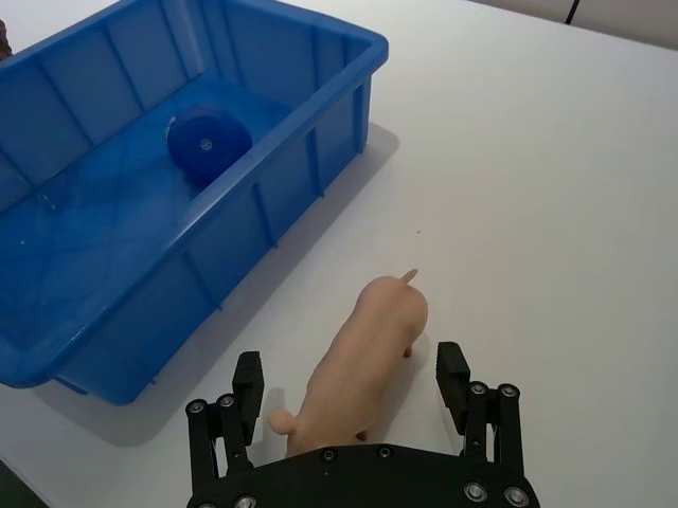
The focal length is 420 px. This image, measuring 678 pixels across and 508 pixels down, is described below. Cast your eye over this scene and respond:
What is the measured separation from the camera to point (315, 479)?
104 mm

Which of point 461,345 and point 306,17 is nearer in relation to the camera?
point 461,345

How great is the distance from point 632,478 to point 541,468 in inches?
1.42

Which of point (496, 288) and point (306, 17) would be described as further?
point (306, 17)

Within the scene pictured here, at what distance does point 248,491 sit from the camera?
101 millimetres

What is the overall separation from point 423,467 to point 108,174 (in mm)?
266

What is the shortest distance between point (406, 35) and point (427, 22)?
0.03 m

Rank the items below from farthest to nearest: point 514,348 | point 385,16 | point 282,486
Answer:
point 385,16 → point 514,348 → point 282,486

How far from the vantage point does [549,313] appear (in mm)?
214

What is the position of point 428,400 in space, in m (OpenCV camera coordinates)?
(0.042, 0.067, 0.190)

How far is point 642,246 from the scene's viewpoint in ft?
0.78

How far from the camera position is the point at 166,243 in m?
0.16

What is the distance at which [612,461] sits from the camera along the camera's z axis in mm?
174

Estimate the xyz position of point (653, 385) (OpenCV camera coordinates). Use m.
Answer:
(0.146, 0.061, 0.191)

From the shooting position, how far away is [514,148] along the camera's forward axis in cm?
28.7

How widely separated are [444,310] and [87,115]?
26.0cm

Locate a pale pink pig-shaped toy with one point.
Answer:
(364, 360)

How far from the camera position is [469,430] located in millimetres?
137
